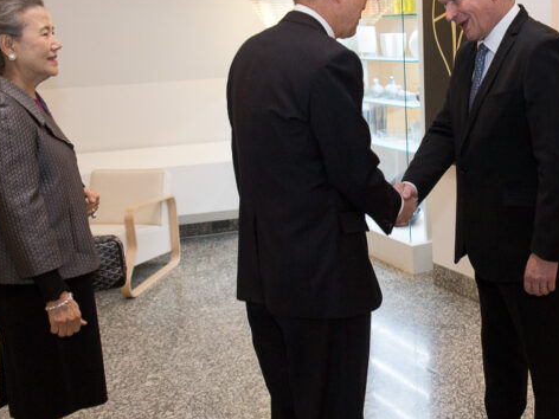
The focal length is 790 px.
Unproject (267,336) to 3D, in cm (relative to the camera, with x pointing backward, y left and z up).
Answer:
(-228, 4, -37)

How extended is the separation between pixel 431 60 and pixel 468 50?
2247mm

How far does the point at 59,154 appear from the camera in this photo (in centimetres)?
241

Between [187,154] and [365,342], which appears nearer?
[365,342]

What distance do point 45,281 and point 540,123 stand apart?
4.86 feet

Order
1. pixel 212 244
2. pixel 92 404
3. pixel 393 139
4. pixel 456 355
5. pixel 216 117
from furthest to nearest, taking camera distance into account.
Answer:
1. pixel 216 117
2. pixel 212 244
3. pixel 393 139
4. pixel 456 355
5. pixel 92 404

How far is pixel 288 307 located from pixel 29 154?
0.87m

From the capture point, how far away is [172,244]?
20.0ft

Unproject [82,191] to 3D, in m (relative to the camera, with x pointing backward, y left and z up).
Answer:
(-2.52, 0.62, 0.06)

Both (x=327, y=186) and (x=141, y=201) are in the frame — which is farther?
(x=141, y=201)

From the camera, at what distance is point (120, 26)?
7.53 meters

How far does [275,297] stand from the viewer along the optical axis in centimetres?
211

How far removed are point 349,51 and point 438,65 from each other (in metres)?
2.79

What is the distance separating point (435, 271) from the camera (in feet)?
16.4

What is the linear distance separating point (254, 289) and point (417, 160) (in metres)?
0.81

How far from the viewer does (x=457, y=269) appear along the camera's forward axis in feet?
15.5

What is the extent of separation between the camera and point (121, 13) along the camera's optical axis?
295 inches

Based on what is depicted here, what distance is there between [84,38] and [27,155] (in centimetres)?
548

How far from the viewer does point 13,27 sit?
2.36 meters

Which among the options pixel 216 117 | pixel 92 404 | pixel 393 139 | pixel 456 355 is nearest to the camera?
pixel 92 404

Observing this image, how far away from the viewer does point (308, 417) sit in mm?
2140

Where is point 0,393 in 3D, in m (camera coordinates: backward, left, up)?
(-2.62, 0.91, -0.60)

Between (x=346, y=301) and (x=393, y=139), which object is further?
(x=393, y=139)
